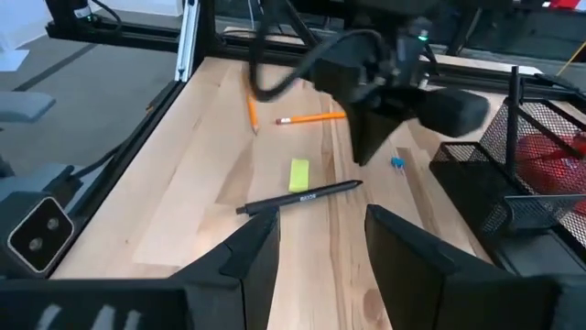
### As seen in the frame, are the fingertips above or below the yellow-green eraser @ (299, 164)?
Below

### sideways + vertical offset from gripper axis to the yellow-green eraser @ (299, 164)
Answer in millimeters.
Left 9 millimeters, down 66 millimeters

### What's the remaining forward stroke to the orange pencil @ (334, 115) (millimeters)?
Approx. 342 millimeters

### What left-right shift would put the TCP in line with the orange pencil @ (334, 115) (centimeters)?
Right 4.3 centimeters

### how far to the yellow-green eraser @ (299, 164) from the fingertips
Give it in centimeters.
Approx. 24.0 centimeters

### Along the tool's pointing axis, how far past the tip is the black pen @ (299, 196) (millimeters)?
Approx. 174 millimeters

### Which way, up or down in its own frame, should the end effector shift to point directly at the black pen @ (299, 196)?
Down

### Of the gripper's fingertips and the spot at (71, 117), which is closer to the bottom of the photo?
The gripper's fingertips

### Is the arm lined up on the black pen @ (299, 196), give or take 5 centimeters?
No

